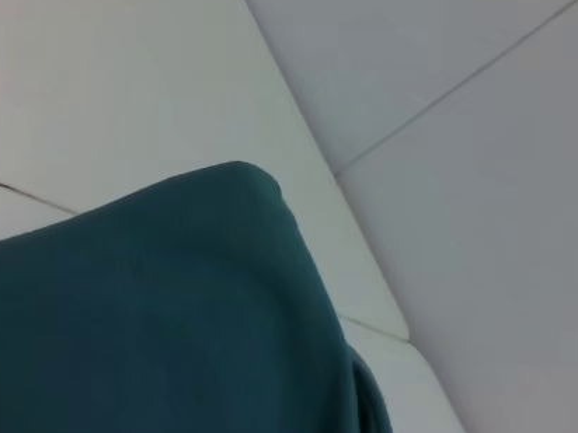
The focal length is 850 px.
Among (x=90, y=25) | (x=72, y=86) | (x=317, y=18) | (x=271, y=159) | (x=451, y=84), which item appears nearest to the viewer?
(x=72, y=86)

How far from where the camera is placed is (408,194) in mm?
809

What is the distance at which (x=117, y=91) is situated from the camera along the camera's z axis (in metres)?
0.528

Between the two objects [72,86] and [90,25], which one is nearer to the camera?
[72,86]

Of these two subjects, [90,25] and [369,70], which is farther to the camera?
[369,70]

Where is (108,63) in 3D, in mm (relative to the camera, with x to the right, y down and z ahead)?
(-115, -98, 543)

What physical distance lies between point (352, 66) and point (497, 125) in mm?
169

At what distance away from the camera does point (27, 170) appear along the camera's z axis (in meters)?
0.391

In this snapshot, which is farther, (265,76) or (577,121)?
(265,76)

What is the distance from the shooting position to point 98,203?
428 mm

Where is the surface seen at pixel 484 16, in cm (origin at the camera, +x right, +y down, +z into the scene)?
(18.0, -18.6, 81.3)

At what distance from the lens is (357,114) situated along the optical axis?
859 millimetres

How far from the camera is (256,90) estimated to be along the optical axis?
0.790 meters

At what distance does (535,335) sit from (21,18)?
1.563 ft

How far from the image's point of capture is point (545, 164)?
75.0 cm

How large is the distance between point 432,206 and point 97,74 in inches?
14.94

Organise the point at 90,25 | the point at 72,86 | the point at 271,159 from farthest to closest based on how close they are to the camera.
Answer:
the point at 271,159, the point at 90,25, the point at 72,86

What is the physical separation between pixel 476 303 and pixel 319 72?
0.978 feet

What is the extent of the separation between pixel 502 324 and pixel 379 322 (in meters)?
0.116

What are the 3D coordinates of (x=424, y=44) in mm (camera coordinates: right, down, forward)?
(130, -166, 838)

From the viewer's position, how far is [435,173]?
801 millimetres

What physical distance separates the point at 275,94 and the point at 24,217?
19.65 inches

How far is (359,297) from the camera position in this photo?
27.09 inches
